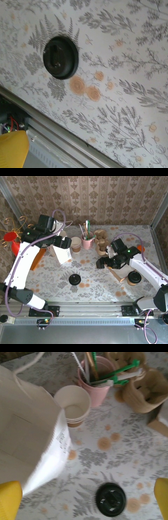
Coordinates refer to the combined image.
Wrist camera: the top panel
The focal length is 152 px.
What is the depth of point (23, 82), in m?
0.40
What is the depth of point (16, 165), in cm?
8.2
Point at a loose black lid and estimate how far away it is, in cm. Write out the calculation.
Pixel: (60, 57)
Opposite edges: (60, 35), (60, 79)
Apparent span = 79 - 35 = 44 px
Real span: about 8.8 cm
Depth = focal length * real span / apparent span = 152 * 8.8 / 44 = 30.4 cm
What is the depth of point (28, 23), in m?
0.35
